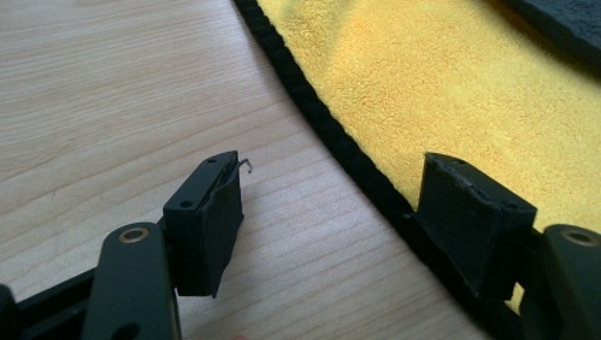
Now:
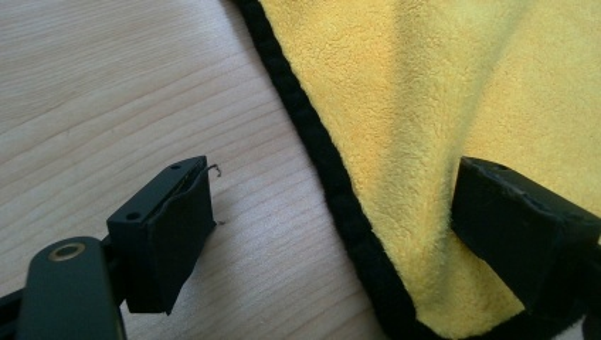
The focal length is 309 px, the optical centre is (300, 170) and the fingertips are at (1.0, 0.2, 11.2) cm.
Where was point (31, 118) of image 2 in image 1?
[18, 173]
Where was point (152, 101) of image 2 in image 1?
[148, 164]
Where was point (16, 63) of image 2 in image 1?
[11, 106]
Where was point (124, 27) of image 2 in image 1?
[128, 73]
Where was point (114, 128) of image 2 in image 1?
[103, 193]
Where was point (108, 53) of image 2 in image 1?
[108, 102]
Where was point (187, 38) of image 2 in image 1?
[195, 92]
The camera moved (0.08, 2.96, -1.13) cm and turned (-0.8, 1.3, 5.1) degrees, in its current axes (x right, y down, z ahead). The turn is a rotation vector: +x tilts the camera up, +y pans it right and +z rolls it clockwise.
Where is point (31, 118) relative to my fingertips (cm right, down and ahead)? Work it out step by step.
Same point in image 1: (18, 173)
Lens distortion: small
Without the rotation = (18, 173) rotated by (0.8, -1.3, -5.1) degrees = (6, 195)
Parallax in y = 195 − 118 = 77 px
Pixels from centre = 195 − 170 = 25 px
Depth = (focal length × move down − pixels from centre × move ahead) / parallax = (309 × 2.96 − 25 × (-1.13)) / 77 = (914.64 − (-28.25)) / 77 = 942.89 / 77 = 12.2 cm
Right of the camera = (x − centre x) × depth / focal length = (31 − 300) × 12.2 / 309 = -10.6 cm
Down from the camera = (y − centre y) × depth / focal length = (118 − 170) × 12.2 / 309 = -2.1 cm
From the fingertips = (right, down, depth) − fingertips = (-10.6, -2.1, 12.2) − (1.0, 0.2, 11.2) = (-11.6, -2.3, 1.0) cm
Between the fingers? no
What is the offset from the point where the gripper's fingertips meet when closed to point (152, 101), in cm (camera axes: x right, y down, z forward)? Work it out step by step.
Same point in image 1: (148, 164)
Lens distortion: small
Without the rotation = (148, 164) rotated by (0.8, -1.3, -5.1) degrees = (139, 174)
Parallax in y = 174 − 101 = 73 px
Pixels from centre = 174 − 170 = 4 px
Depth = (focal length × move down − pixels from centre × move ahead) / parallax = (309 × 2.96 − 4 × (-1.13)) / 73 = (914.64 − (-4.52)) / 73 = 919.16 / 73 = 12.6 cm
Right of the camera = (x − centre x) × depth / focal length = (152 − 300) × 12.6 / 309 = -6.0 cm
Down from the camera = (y − centre y) × depth / focal length = (101 − 170) × 12.6 / 309 = -2.8 cm
From the fingertips = (right, down, depth) − fingertips = (-6.0, -2.8, 12.6) − (1.0, 0.2, 11.2) = (-7.0, -3.0, 1.4) cm
Between the fingers? no
